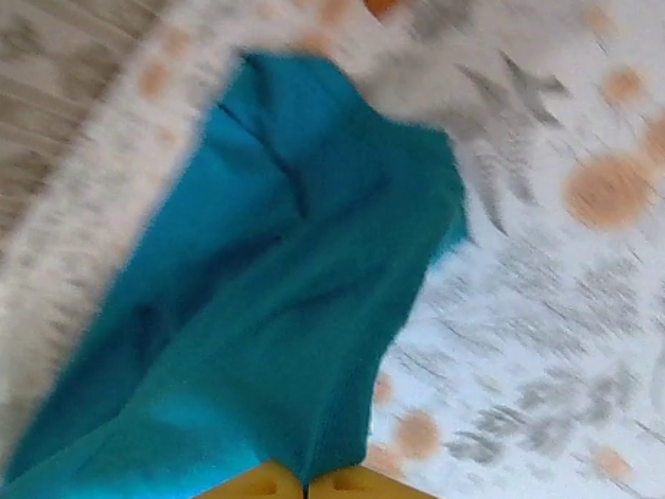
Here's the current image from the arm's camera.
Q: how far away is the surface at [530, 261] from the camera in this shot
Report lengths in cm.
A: about 32.3 cm
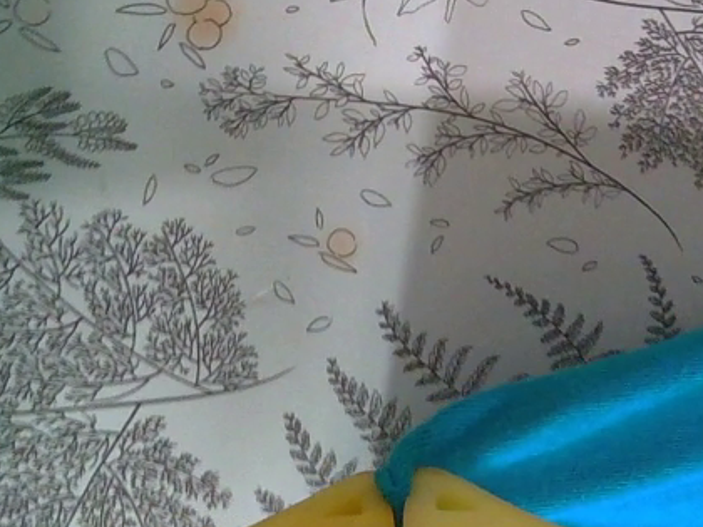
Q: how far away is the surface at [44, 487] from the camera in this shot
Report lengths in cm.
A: about 16.7 cm
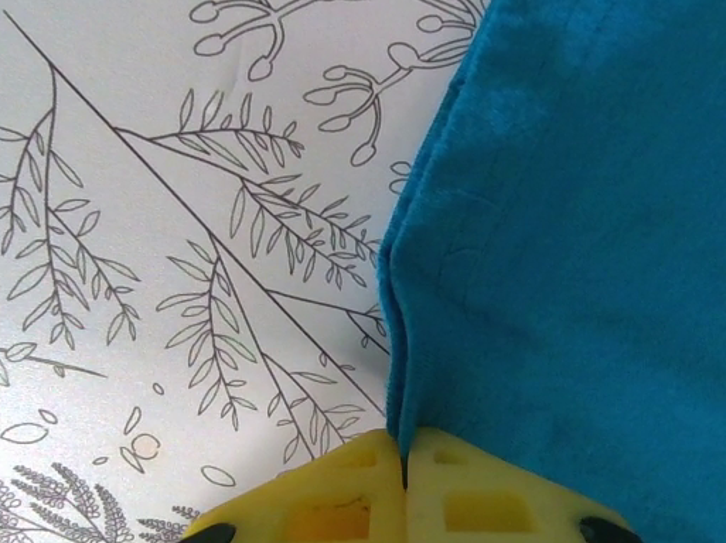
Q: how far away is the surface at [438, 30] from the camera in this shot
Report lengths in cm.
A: about 9.8 cm
